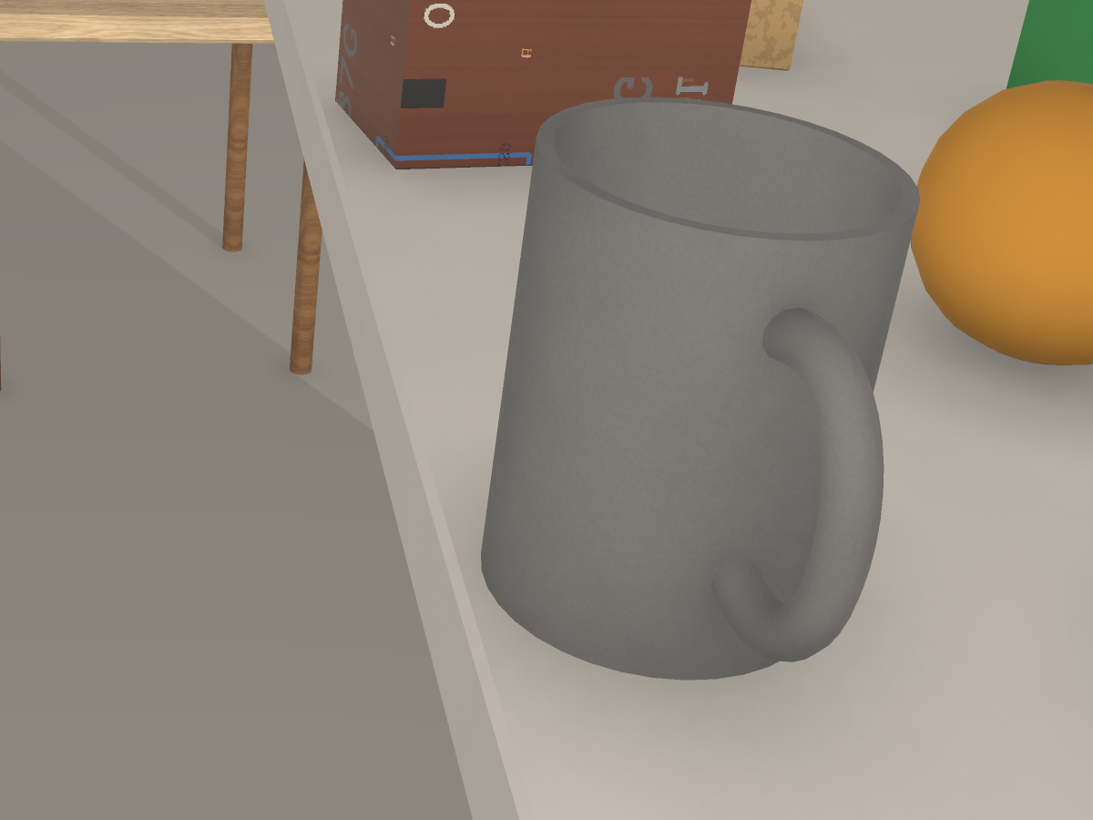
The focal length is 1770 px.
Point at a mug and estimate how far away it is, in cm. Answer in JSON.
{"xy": [694, 386], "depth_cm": 30.7}
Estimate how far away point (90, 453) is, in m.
2.00
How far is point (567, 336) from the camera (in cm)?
31.5
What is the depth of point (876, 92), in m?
0.69
